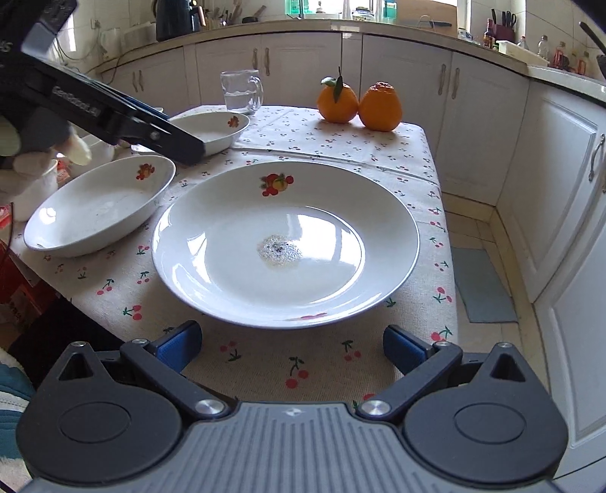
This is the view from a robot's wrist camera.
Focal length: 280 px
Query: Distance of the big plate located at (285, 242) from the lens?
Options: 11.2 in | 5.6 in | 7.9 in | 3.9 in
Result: 7.9 in
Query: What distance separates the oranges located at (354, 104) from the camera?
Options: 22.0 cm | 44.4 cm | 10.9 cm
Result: 44.4 cm
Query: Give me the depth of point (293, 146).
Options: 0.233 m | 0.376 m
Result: 0.376 m
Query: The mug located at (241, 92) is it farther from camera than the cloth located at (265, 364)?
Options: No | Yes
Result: Yes
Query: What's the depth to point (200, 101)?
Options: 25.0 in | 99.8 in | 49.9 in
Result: 49.9 in
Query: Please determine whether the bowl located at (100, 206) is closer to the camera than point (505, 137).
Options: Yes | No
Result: Yes
